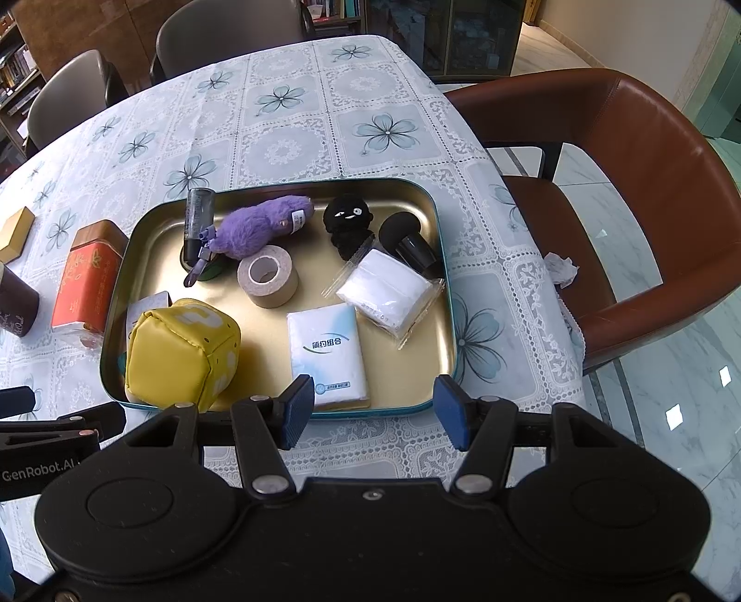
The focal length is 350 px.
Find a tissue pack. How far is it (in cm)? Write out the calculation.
Pixel: (329, 352)
Edge pixels: (290, 364), (361, 351)
Apparent size = √((361 − 290)² + (364 − 351)²) = 72 px
Physical size ≈ 5.3 cm
Depth = focal length × physical size / apparent size = 350 × 5.3 / 72 = 25.8 cm
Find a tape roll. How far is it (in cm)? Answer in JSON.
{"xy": [267, 277], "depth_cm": 29.7}
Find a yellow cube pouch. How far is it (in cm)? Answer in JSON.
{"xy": [181, 352], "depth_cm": 18.9}
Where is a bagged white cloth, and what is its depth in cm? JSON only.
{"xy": [387, 292], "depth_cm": 26.9}
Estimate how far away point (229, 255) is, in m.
0.28
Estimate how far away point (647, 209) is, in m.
0.52
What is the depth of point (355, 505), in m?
0.05
